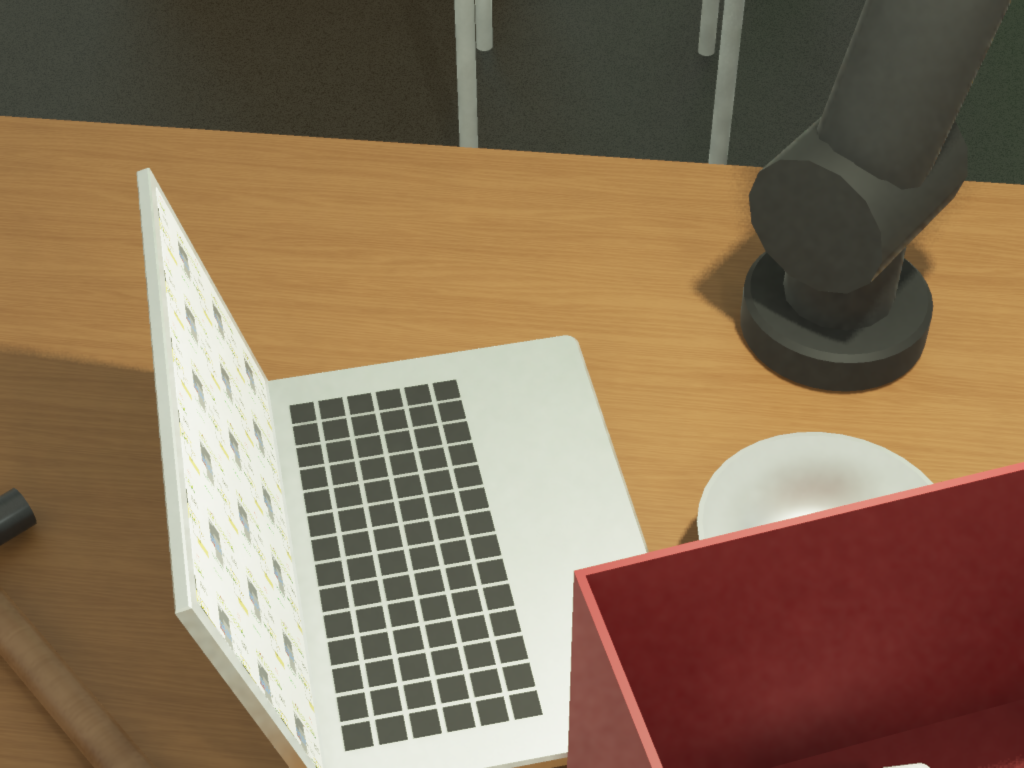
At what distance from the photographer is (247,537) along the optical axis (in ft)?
2.962

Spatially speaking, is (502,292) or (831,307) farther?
(502,292)

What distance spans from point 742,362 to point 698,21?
1899 mm

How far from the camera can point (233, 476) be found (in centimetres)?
91.8

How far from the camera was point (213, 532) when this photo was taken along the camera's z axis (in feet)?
2.737

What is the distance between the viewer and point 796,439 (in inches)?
40.14

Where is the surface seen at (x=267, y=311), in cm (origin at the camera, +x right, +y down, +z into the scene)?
(-17.1, -5.1, 117.2)

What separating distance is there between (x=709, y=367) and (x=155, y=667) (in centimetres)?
41.6

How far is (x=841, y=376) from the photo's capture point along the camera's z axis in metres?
1.100

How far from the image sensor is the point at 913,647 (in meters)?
0.867

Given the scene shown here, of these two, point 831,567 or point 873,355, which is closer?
point 831,567

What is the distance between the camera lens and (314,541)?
1015 mm

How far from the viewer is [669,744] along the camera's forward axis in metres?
0.866

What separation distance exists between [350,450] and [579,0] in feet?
6.719

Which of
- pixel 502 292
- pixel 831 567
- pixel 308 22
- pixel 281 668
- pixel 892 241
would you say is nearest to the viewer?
pixel 831 567

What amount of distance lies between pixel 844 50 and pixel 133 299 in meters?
1.944

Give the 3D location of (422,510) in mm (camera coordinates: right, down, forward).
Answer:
(-55, 78, 1031)
